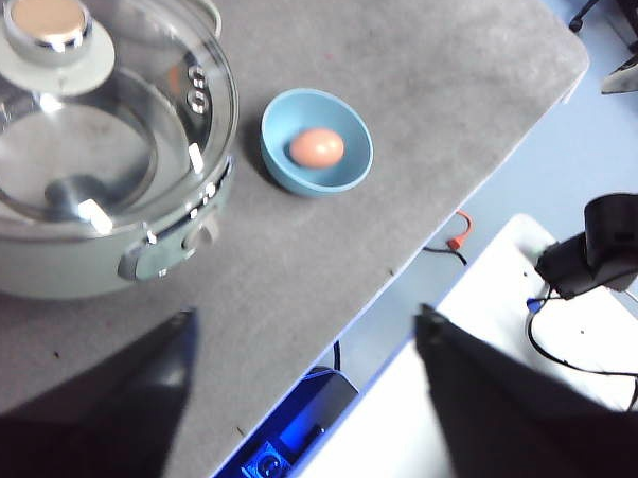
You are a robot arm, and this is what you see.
The left/right gap between the gripper fingers and the lid measures 0.164 m to the left.
The horizontal offset in the image from the tool tip to the brown egg is 0.010 m to the right.
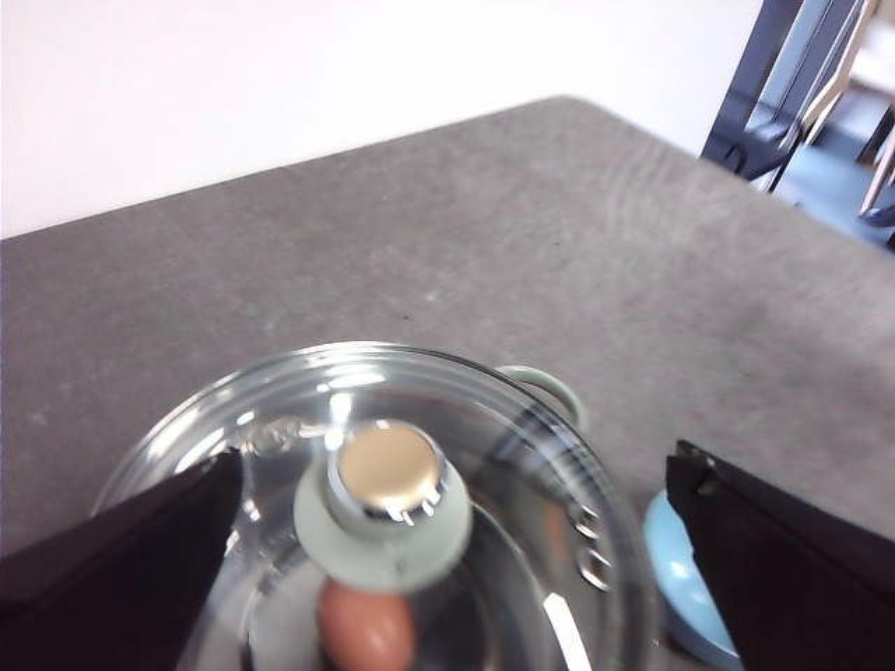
The left/right gap between the gripper fingers and the brown egg measures 0.045 m to the left.
The horizontal offset in the image from the tool tip to the lid is 0.012 m to the left.
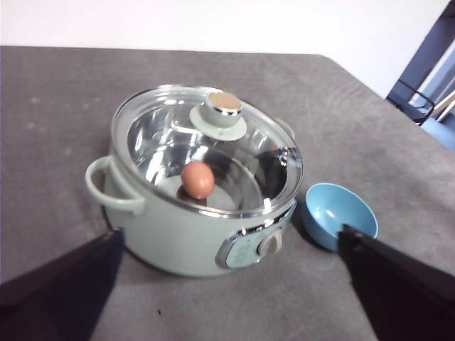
The left/right gap between the gripper fingers and the egg measures 0.046 m to the left.
The horizontal offset in the image from the tool tip to the lid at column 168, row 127 is 0.091 m to the left.
